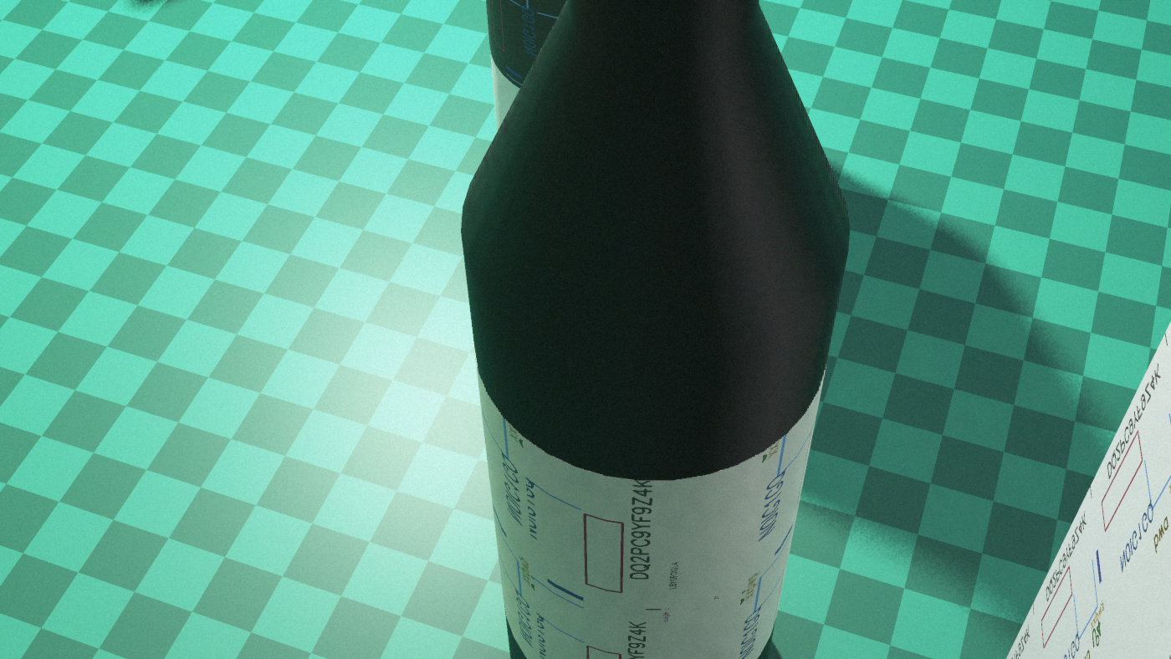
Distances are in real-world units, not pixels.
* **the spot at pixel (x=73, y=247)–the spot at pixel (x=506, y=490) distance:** 0.281 meters
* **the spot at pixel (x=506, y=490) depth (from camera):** 0.316 meters
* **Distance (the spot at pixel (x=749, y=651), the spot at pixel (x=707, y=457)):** 0.105 meters
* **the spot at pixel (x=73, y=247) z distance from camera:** 0.527 meters
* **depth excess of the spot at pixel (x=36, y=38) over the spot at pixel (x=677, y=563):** 0.297 meters
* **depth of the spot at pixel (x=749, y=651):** 0.363 meters
